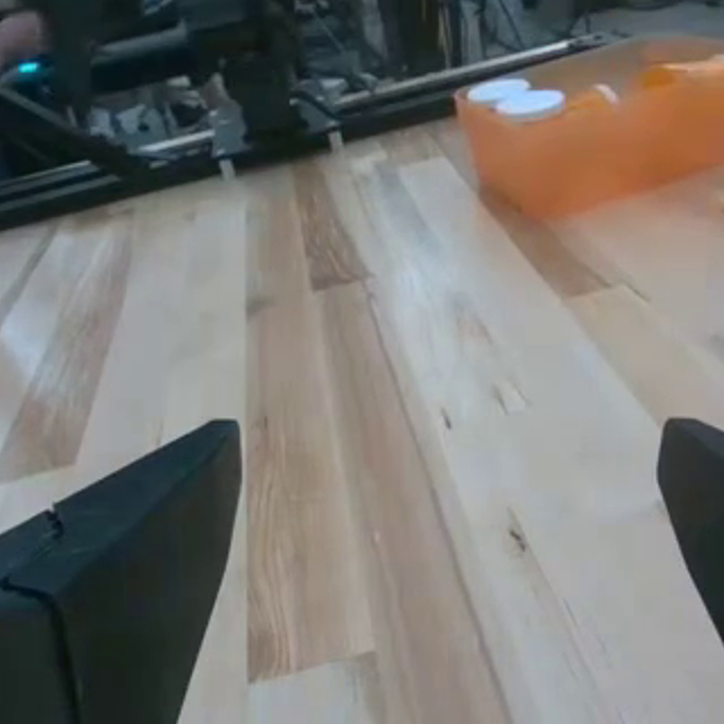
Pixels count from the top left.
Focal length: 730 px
From the wrist camera, does the orange basket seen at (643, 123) show up left or right of the gripper?
[A] right
[B] left
Answer:
[A] right
would 0.9 meters of forward travel leave the gripper short of the orange basket
[A] Yes
[B] No
Answer:
[B] No
